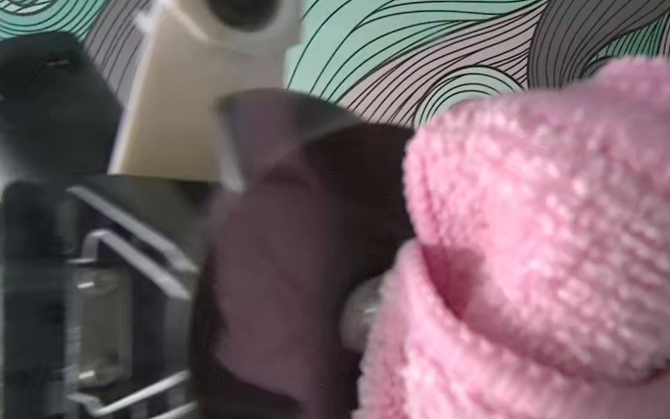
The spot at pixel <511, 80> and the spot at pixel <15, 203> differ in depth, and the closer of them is the spot at pixel <15, 203>.
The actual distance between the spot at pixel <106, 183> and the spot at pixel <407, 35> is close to 531 mm.
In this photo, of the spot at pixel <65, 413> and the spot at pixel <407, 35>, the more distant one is the spot at pixel <407, 35>.
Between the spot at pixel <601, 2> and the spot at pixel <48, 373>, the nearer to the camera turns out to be the spot at pixel <48, 373>.
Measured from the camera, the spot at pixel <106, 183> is 144 mm away.
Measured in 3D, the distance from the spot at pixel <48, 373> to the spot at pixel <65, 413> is 11 mm.
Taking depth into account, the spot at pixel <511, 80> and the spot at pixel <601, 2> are 145 mm apart.
